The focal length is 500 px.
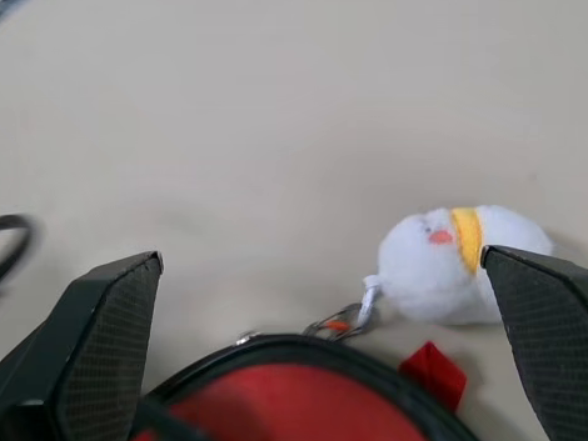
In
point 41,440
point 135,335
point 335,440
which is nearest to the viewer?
point 41,440

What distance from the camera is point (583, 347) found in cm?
7.3

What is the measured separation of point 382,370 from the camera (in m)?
0.199

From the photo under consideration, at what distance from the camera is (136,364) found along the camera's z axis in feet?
0.283

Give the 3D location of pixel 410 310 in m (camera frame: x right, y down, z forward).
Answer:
(0.049, 0.038, 0.209)

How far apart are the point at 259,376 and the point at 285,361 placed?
1.3 cm

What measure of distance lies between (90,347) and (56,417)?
1.1 centimetres

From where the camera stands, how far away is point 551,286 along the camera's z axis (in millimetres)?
83

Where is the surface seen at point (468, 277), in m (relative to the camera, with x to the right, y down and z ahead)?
(0.068, 0.023, 0.196)

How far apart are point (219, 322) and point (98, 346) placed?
18.2cm

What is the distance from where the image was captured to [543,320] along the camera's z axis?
8.5 centimetres

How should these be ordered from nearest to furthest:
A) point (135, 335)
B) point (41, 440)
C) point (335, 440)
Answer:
1. point (41, 440)
2. point (135, 335)
3. point (335, 440)

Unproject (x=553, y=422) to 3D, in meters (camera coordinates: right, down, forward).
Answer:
(0.042, 0.033, 0.081)

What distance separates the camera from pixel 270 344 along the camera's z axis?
0.720ft

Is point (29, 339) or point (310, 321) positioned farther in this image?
point (310, 321)

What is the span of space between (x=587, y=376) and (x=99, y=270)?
80 mm

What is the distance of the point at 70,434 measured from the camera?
6.0 centimetres

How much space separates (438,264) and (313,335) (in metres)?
0.062

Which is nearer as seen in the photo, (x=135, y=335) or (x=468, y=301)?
(x=135, y=335)

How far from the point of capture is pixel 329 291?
0.243 metres

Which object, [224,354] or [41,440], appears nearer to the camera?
[41,440]

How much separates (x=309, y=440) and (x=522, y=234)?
11.9cm

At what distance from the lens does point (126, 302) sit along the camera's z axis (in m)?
0.082
